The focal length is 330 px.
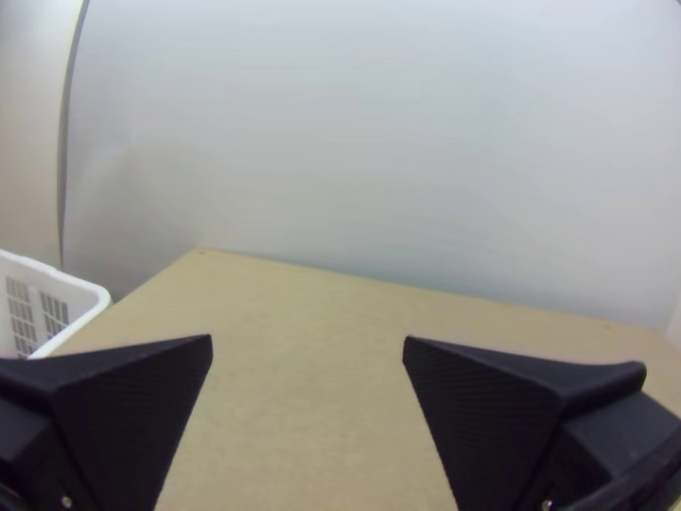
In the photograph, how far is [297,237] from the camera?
1.903 ft

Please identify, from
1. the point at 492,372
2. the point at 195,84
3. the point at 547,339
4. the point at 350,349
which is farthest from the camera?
the point at 195,84

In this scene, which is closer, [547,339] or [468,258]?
[547,339]

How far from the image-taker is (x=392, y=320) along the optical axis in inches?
15.41

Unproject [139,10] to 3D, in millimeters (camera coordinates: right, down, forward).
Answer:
(-378, -494, 416)

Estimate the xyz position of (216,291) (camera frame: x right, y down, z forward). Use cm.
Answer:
(-15.1, 4.4, 37.5)

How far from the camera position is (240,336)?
30.5cm

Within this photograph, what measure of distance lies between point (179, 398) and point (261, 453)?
5.67 inches

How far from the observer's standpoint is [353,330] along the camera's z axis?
0.355 meters

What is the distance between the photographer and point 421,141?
529mm

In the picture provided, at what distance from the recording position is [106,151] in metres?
0.514

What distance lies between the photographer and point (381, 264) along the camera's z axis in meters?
0.598

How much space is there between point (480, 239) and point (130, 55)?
77.4 cm

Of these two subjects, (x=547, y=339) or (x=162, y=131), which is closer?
(x=547, y=339)

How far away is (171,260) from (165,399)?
0.597m

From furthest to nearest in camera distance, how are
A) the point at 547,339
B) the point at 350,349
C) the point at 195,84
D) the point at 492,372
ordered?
the point at 195,84 > the point at 547,339 > the point at 350,349 > the point at 492,372

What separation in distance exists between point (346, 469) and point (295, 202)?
0.451 metres

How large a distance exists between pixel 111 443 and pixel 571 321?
641 millimetres

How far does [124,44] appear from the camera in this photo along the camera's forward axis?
43.9 cm

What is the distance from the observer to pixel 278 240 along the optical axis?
580 millimetres

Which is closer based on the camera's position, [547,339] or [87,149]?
[547,339]

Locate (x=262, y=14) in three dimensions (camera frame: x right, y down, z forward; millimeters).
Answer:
(-123, -421, 444)

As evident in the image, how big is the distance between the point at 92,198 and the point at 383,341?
648 millimetres
